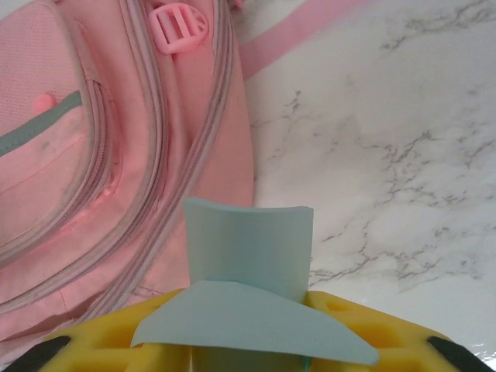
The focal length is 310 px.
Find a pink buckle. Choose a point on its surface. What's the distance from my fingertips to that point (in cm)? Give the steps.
Where the fingertips would meet: at (249, 304), depth ≈ 9.3 cm
Pink buckle: at (178, 27), depth ≈ 20.8 cm
Forward = object depth - fingertip depth = 20.8 - 9.3 = 11.5 cm
Right of the fingertips ≈ -4.8 cm
Down from the fingertips ≈ -14.6 cm
Straight-line distance = sqrt(forward^2 + right^2 + down^2) = sqrt(11.5^2 + (-4.8)^2 + (-14.6)^2) = 19.2 cm
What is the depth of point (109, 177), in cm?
17.5
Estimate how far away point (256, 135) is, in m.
0.238
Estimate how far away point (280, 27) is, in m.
0.238
